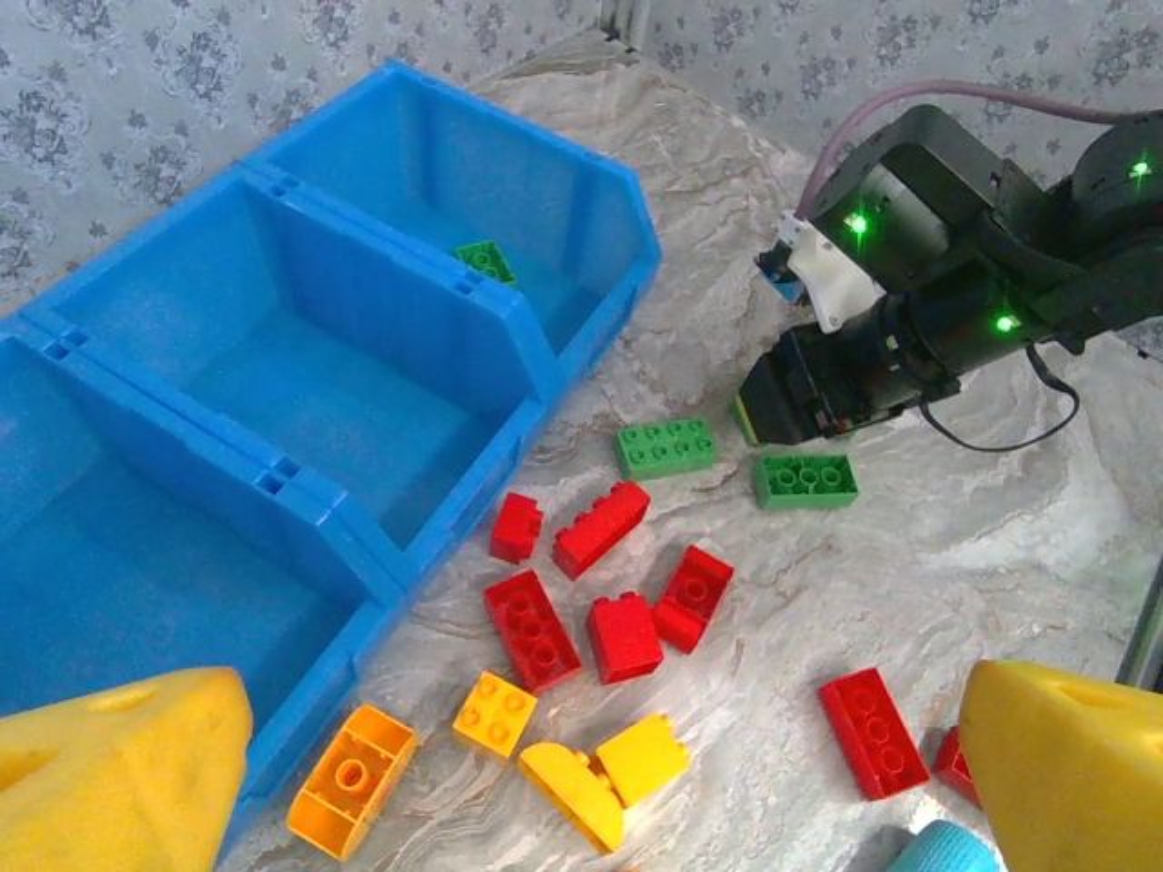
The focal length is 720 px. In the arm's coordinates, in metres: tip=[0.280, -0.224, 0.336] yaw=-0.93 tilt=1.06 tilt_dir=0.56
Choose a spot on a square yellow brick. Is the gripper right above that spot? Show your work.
Square yellow brick: pixel (495, 716)
Spot straight below the gripper: (521, 868)
Error right in the image ≈ -0.018 m
Error up in the image ≈ 0.063 m
Image right, in the arm's axes = (cos(yaw), sin(yaw)) = (cos(-0.93), sin(-0.93)) = (0.598, -0.802)
Image up, in the arm's axes = (-sin(yaw), cos(yaw)) = (0.802, 0.598)
Move = error right × image right + error up × image up = -0.018 × (0.598, -0.802) + 0.063 × (0.802, 0.598) = (0.040, 0.052) m
Target = tip + move = (0.280, -0.224) + (0.040, 0.052) = (0.320, -0.172) m
Distance to move = √(0.040² + 0.052²) = 0.066 m
Lined up (within 0.02 m)? 0.066 ≥ 0.02, so no
